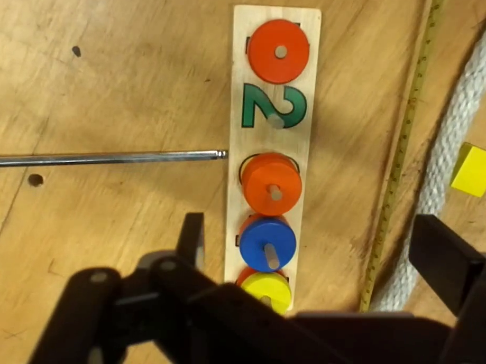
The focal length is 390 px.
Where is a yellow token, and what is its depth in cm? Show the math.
Pixel: (276, 290)
Edges: (250, 274), (291, 301)
Size in pixels = sqrt((291 - 250)^2 + (301 - 274)^2) = 49 px
Real size ≈ 3.7 cm
Distance = focal length * real size / size in pixels = 390 * 3.7 / 49 = 29.4 cm
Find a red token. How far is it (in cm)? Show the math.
Pixel: (278, 65)
Edges: (278, 18), (278, 84)
Size in pixels = 84 - 18 = 66 px
Real size ≈ 3.7 cm
Distance = focal length * real size / size in pixels = 390 * 3.7 / 66 = 21.9 cm
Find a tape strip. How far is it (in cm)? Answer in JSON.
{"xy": [404, 131], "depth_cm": 25.6}
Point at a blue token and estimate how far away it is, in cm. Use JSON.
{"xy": [258, 242], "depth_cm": 25.7}
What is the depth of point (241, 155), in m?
0.257
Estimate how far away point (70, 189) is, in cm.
26.2
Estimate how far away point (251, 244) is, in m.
0.257
